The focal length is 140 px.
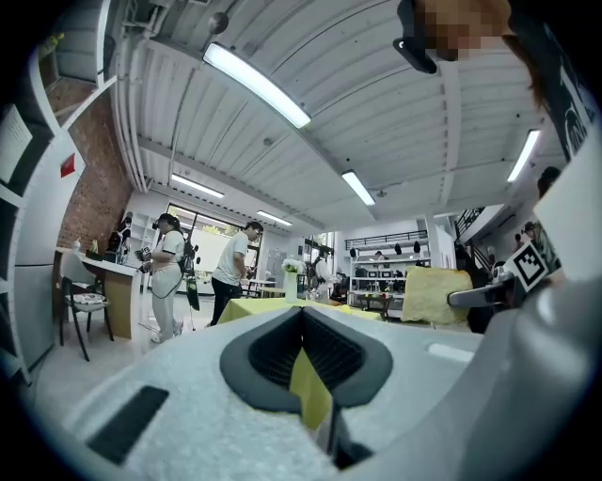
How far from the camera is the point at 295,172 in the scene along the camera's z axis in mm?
2711

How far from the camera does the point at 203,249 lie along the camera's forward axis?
4.24 m

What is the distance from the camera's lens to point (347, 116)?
1479mm

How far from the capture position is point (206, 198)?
12.920ft

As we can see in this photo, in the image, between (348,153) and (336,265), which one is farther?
(336,265)

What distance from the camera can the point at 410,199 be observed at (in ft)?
10.01

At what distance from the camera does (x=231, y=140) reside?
1.95 m

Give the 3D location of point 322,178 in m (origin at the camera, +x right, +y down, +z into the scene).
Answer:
(0.425, -1.242, 2.802)

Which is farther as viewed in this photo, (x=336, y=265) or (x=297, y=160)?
(x=336, y=265)

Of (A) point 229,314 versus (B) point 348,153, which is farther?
(B) point 348,153

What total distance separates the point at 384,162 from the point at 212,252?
5.45 m

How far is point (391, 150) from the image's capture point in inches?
73.46

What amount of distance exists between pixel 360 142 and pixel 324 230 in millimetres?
3635

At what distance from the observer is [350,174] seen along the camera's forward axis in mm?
2081

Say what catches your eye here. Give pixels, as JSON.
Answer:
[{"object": "bread", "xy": [435, 294]}]

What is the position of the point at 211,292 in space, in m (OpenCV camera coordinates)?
(-2.976, 1.814, 4.048)

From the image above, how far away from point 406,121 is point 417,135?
1.063 ft

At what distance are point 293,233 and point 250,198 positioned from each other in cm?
232.9
